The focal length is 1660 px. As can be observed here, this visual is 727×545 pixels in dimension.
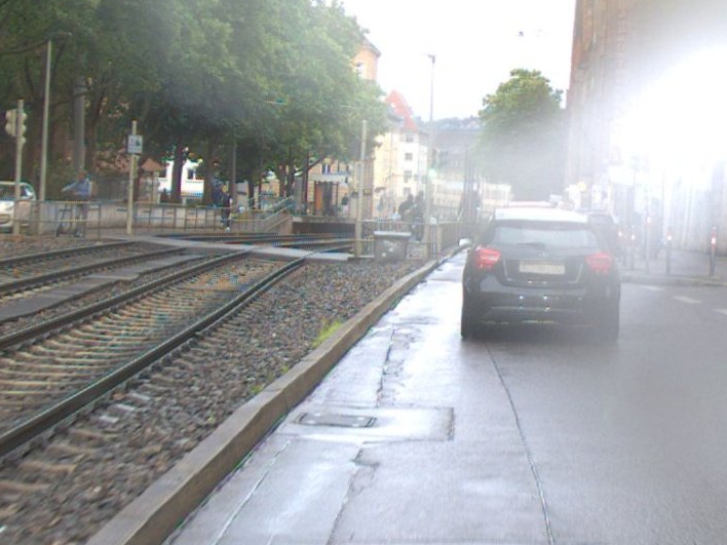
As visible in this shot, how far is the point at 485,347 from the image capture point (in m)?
17.3

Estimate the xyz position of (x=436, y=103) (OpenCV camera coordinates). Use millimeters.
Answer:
(1956, -4308, 44140)

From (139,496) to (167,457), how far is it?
1.29 metres

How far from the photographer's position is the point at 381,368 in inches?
587

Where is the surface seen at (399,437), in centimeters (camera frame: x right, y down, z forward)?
(24, 101, 1077)

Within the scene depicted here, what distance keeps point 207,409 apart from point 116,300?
13.1 metres

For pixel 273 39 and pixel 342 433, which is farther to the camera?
pixel 273 39

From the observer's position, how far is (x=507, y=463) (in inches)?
378

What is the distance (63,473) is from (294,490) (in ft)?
4.13

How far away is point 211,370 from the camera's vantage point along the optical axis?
14627 mm

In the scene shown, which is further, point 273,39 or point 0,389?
point 273,39

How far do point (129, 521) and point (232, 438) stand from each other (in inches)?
89.9

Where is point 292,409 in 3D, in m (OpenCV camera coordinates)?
(-0.49, 0.90, 11.69)

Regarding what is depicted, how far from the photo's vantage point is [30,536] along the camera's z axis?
24.0 feet

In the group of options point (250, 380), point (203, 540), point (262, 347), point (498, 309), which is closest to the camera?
point (203, 540)

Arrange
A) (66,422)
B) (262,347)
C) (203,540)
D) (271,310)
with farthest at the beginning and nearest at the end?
(271,310) > (262,347) > (66,422) > (203,540)

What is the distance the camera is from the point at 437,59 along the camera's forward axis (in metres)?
43.9

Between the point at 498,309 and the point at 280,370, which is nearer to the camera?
the point at 280,370

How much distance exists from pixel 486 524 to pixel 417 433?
10.3 ft

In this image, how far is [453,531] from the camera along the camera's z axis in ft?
25.2

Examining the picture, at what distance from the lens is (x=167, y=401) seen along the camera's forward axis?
12.2 metres

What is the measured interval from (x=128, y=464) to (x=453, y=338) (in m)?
9.00

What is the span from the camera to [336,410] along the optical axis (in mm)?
11962
